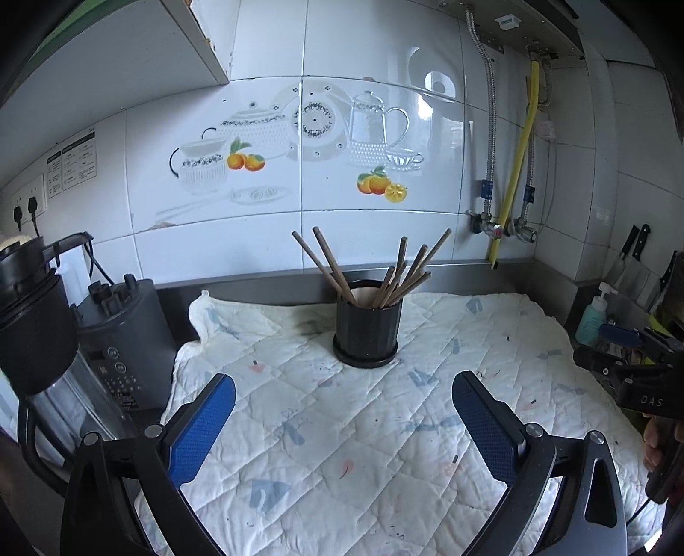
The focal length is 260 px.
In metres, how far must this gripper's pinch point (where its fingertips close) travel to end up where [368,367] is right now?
0.299

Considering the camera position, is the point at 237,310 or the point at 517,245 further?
the point at 517,245

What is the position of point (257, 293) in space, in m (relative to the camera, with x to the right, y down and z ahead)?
(-0.155, -0.007, 0.462)

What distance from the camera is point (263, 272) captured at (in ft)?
1.553

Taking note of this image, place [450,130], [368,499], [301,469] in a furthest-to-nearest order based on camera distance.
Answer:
1. [450,130]
2. [301,469]
3. [368,499]

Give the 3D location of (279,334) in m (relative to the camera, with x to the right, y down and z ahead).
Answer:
(-0.119, 0.071, 0.485)

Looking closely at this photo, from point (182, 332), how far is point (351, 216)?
386mm

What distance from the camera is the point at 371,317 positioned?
1.251 feet

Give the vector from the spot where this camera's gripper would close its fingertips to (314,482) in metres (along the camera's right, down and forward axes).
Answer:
(-0.031, 0.172, 0.110)

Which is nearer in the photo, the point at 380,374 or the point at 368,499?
the point at 368,499

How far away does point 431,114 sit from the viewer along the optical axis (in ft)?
1.320

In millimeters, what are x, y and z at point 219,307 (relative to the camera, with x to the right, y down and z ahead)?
(-224, 19, 444)

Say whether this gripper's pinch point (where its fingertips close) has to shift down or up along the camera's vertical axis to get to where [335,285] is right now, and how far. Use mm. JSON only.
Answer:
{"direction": "up", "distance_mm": 52}

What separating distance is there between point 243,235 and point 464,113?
1.680 feet

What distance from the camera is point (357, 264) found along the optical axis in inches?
20.19

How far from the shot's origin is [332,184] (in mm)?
433

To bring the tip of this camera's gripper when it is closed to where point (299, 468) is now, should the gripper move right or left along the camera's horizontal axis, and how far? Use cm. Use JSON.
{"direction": "left", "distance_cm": 5.0}

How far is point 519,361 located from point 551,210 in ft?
1.508

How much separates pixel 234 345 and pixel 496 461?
0.459m

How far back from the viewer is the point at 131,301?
0.281 m

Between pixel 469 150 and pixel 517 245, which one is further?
pixel 517 245

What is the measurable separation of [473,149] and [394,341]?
43.9 centimetres

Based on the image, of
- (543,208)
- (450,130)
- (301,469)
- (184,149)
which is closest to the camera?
(301,469)

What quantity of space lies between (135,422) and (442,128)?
750mm

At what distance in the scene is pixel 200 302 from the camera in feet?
1.363

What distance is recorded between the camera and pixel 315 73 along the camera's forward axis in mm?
328

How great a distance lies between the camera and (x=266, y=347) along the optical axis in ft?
1.477
